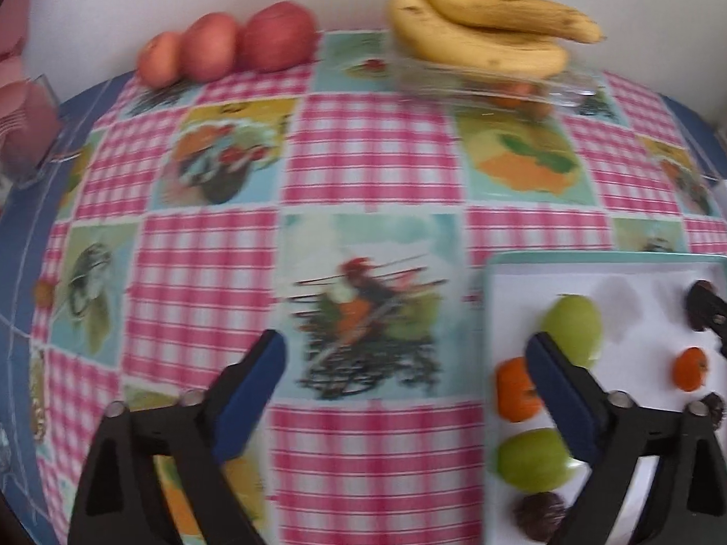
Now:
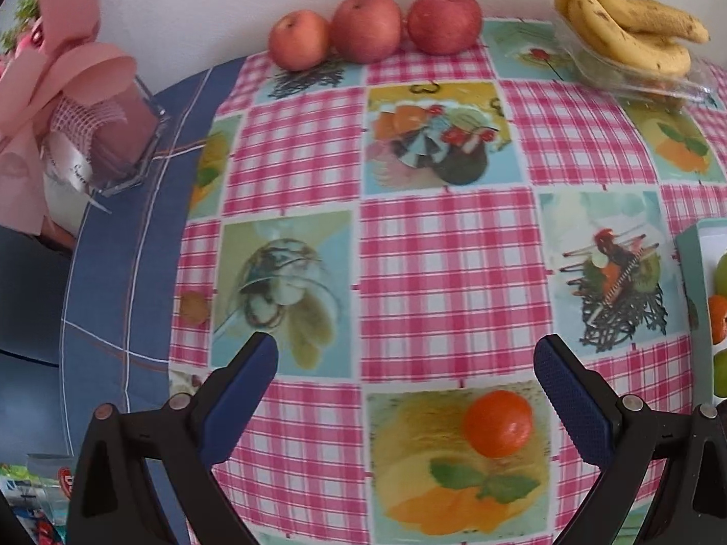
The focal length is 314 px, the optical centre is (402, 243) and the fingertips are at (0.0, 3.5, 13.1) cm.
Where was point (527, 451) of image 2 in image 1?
[238, 480]
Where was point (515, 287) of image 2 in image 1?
[237, 310]
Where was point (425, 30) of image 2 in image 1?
[249, 48]
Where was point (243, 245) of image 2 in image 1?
[78, 246]
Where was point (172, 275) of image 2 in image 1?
[40, 265]
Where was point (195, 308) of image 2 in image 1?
[47, 295]
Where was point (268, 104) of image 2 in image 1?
[125, 121]
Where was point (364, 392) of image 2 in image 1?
[122, 381]
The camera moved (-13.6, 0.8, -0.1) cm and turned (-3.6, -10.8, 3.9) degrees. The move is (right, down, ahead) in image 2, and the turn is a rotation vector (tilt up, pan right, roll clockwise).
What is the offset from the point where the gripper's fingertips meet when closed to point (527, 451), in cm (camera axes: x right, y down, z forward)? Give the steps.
In image 1: (238, 480)
Lens distortion: too large to triangulate
Depth by eye ≈ 15.0 cm
Right of the camera ≈ 7.6 cm
Down from the camera ≈ 12.8 cm
Offset = (right, down, depth) - fingertips = (7.6, 12.8, 15.0) - (0.0, 3.5, 13.1) = (7.6, 9.3, 1.9) cm
Would closing now pinch that exact spot? no
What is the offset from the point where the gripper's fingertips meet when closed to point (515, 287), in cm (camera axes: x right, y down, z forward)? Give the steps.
In image 1: (237, 310)
Lens distortion: too large to triangulate
Depth by eye ≈ 18.8 cm
Right of the camera ≈ 7.1 cm
Down from the camera ≈ 2.8 cm
Offset = (right, down, depth) - fingertips = (7.1, 2.8, 18.8) - (0.0, 3.5, 13.1) = (7.1, -0.7, 5.7) cm
Would closing now pinch that exact spot? no
